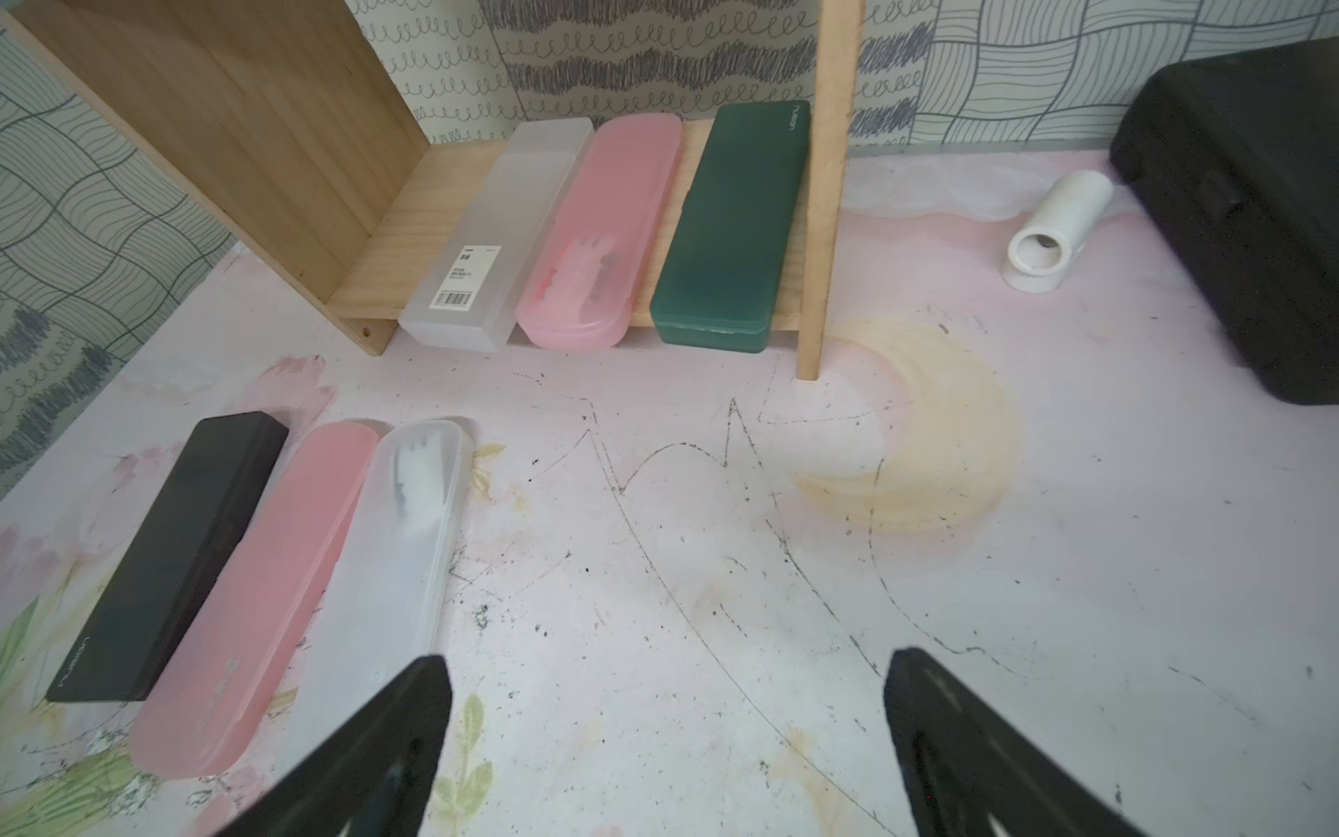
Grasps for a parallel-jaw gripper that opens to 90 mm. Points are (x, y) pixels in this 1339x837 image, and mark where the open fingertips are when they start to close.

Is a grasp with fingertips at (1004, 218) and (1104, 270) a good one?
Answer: Yes

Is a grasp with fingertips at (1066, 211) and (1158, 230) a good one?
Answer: No

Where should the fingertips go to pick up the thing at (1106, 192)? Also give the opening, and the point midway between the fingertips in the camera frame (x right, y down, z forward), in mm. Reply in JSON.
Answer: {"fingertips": [[1007, 227], [1098, 259]], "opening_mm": 56, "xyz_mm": [263, -105, 316]}

